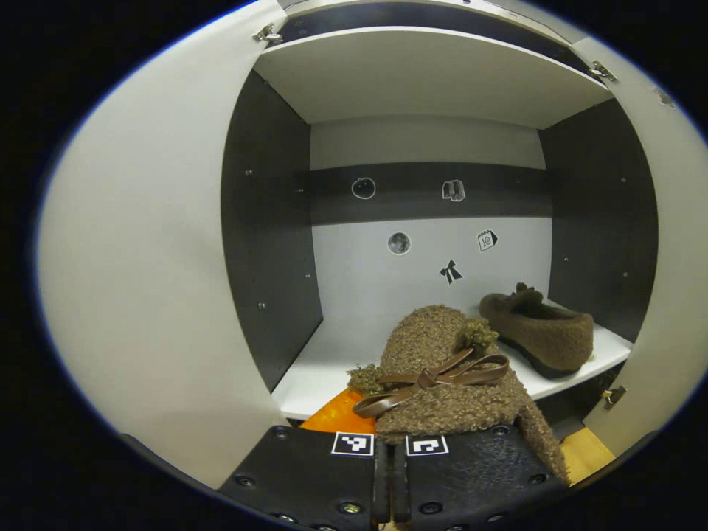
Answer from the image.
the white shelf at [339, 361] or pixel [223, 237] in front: pixel [223, 237]
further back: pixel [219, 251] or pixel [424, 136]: pixel [424, 136]
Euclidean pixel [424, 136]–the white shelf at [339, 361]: 45.3 cm
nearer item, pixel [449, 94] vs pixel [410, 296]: pixel [449, 94]
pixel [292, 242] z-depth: 33.5 cm
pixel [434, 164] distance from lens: 37.2 cm
